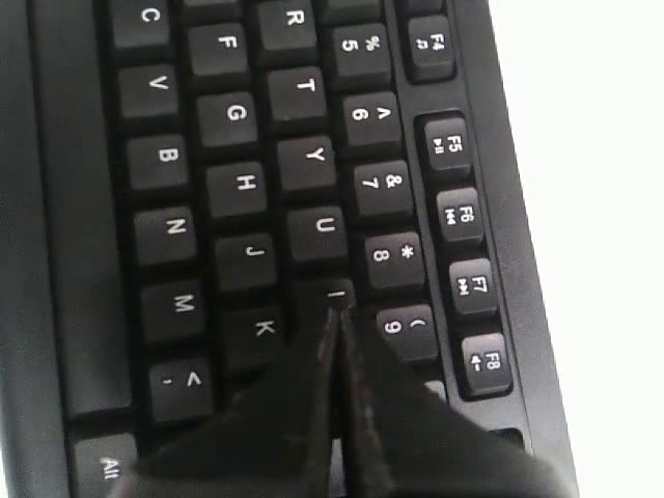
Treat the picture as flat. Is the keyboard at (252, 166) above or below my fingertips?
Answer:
Above.
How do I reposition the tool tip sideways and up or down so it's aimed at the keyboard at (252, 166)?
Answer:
2.2 centimetres left, 4.2 centimetres up.
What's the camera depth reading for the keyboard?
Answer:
About 13.3 centimetres.
